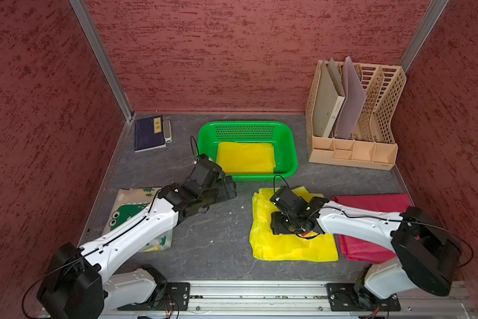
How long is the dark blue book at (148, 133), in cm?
18.9
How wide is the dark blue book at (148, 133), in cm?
13.1
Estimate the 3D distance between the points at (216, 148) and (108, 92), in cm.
51.9
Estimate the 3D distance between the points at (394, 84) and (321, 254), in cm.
73.7
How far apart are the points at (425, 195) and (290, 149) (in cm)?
51.1
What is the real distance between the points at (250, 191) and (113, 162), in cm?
61.6
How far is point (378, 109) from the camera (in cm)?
117.7
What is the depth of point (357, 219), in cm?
53.3
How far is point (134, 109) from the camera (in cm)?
125.2
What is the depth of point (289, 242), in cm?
84.7
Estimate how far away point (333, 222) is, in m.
0.576
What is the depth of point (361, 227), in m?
0.520
